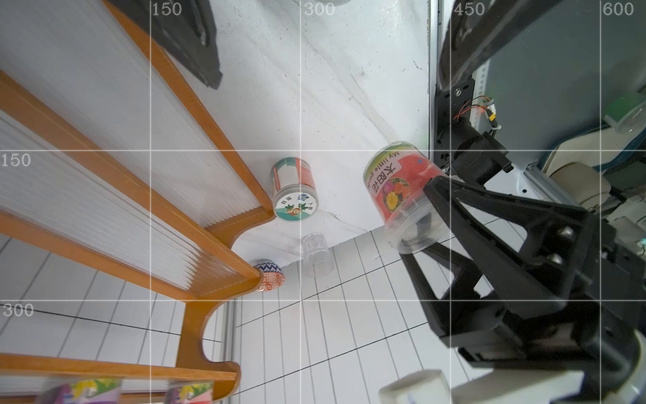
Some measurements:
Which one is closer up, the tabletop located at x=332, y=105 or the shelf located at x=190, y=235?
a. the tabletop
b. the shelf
b

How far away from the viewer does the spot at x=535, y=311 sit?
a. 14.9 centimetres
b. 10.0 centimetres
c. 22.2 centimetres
b

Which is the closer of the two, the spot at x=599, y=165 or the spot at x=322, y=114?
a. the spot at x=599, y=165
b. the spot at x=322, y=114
b

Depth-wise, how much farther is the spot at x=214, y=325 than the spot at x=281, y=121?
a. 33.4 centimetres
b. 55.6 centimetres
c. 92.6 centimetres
a

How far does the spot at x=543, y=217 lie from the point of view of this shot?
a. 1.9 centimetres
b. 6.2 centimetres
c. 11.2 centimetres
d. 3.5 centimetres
c

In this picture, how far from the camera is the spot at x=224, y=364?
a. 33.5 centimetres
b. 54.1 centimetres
a

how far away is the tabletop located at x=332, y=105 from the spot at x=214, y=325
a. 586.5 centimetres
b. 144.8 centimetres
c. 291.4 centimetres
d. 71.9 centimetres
d

